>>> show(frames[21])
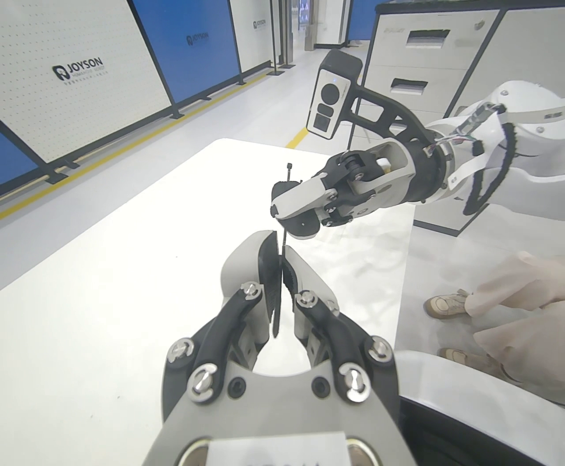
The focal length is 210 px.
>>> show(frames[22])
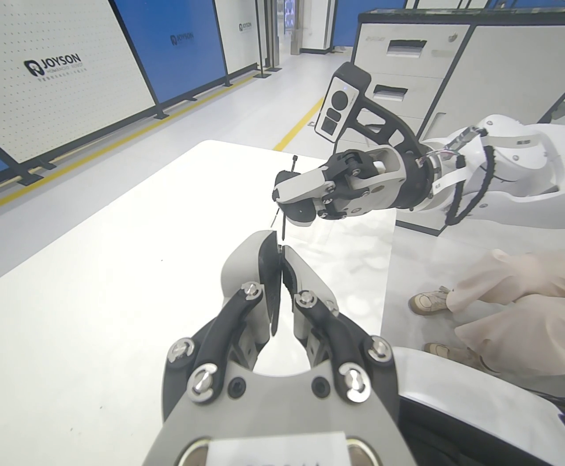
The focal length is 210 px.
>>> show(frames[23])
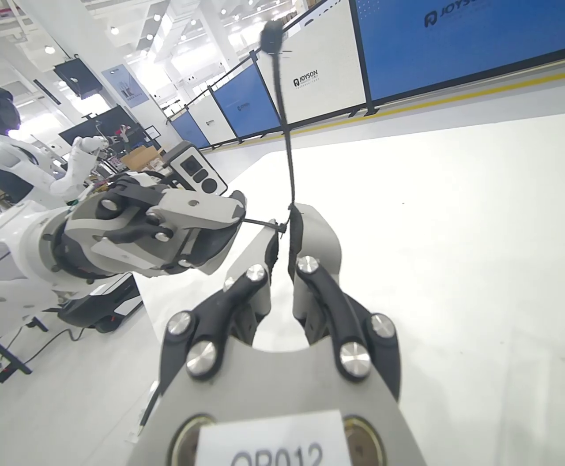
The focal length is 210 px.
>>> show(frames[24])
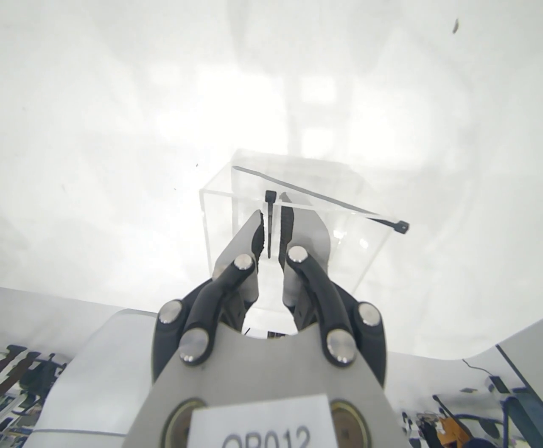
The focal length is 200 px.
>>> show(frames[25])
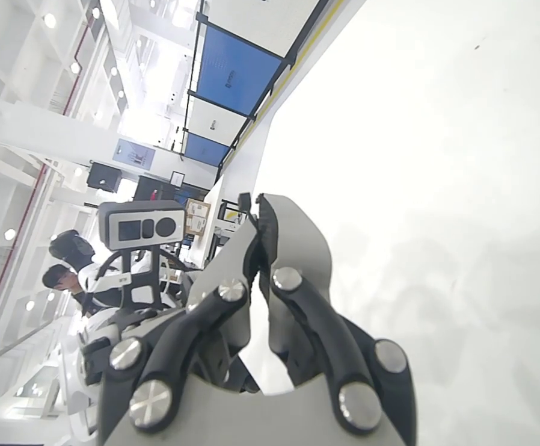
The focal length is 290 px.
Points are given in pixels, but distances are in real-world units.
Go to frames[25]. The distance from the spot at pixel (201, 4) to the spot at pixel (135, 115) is 429.2 centimeters.
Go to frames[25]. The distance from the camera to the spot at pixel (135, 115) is 600.2 centimeters.
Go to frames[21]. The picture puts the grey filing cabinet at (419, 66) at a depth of 69.0 centimeters.
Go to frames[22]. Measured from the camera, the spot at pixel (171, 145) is 167.4 centimeters away.
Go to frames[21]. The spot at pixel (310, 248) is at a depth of 33.8 centimeters.
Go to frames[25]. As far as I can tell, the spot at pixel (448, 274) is 18.3 centimeters from the camera.
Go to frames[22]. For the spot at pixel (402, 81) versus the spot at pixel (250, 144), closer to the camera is the spot at pixel (402, 81).
